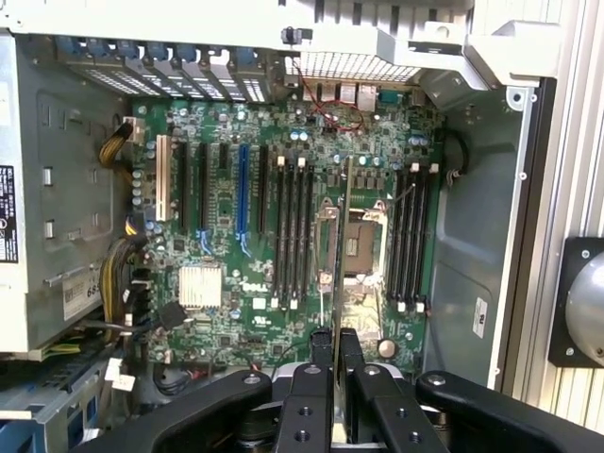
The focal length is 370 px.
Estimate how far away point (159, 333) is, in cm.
40.3
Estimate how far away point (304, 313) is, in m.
0.407
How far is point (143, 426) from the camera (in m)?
0.080
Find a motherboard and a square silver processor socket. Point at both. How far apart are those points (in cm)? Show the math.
Motherboard: pixel (226, 312), depth ≈ 40.5 cm
Square silver processor socket: pixel (363, 241), depth ≈ 39.6 cm
Difference in the image plane ≈ 16.7 cm
Depth difference = 40.5 − 39.6 = 0.9 cm
Straight-line distance = √(difference in the image plane² + depth difference²) = √(16.7² + 0.9²) = 16.7 cm
